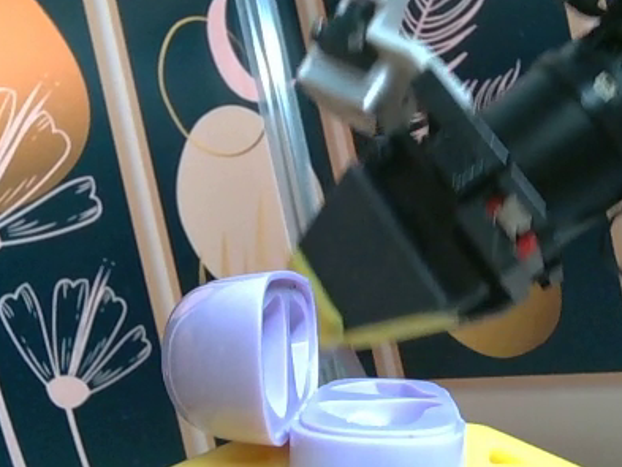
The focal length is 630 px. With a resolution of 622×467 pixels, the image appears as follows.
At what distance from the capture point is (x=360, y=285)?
0.662 ft

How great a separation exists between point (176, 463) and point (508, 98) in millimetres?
608

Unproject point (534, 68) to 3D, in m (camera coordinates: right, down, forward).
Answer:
(0.077, -0.057, 0.209)

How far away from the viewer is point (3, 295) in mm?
581

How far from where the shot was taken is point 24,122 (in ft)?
2.041

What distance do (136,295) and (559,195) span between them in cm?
56.9

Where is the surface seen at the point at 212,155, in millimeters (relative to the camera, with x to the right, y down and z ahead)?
(-124, -99, 814)

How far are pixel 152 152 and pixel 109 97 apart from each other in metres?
0.076

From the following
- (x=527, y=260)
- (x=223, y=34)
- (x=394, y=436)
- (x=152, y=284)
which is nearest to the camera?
(x=394, y=436)

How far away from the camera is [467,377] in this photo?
31.95 inches

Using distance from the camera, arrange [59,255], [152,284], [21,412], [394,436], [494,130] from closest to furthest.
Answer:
[394,436]
[494,130]
[21,412]
[59,255]
[152,284]

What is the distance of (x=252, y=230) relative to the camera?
33.41 inches

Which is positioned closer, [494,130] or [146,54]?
[494,130]

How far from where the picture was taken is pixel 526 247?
17.5 cm

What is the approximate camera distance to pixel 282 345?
83 mm

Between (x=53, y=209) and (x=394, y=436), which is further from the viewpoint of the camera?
(x=53, y=209)

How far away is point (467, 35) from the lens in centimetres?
74.1

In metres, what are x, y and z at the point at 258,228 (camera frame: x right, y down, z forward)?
(-0.069, -0.007, 0.861)

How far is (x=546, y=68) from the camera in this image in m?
0.202

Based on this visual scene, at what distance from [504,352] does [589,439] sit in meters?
0.142

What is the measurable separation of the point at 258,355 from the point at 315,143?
2.736ft

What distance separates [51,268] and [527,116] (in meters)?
0.534

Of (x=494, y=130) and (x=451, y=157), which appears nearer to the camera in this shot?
(x=451, y=157)
